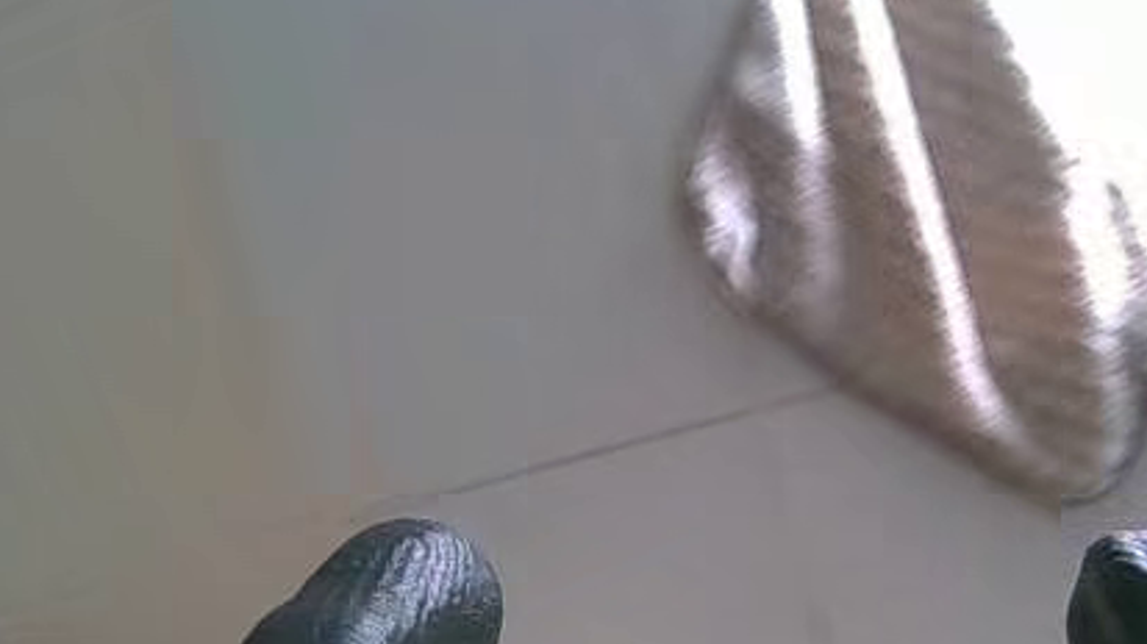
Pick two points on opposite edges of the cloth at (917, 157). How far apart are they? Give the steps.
Real size ≈ 14.0 cm
Endpoints: (722, 284), (1030, 85)
Size in pixels = √((1030 - 722)² + (284 - 85)²) = 367 px
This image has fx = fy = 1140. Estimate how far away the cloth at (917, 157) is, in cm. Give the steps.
Distance from the camera = focal length · real size / size in pixels = 1140 · 14.0 / 367 = 43.5 cm
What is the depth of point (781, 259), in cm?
43.5
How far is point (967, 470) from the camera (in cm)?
44.6
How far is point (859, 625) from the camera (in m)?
0.464
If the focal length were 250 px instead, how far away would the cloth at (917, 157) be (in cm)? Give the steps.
Distance from the camera = focal length · real size / size in pixels = 250 · 14.0 / 367 = 9.5 cm
